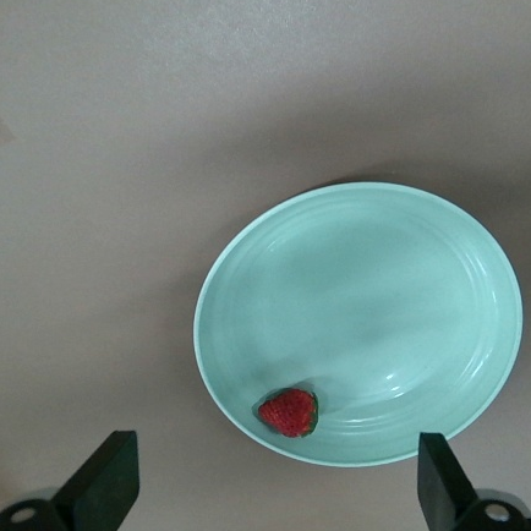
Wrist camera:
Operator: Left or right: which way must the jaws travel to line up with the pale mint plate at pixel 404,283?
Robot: Right.
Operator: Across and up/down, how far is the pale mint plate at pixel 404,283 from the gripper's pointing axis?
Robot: Right: 0.069 meters, up: 0.038 meters.
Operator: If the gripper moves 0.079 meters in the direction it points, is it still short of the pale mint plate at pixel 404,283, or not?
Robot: Yes.
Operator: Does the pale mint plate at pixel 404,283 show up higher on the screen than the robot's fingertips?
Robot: Yes.
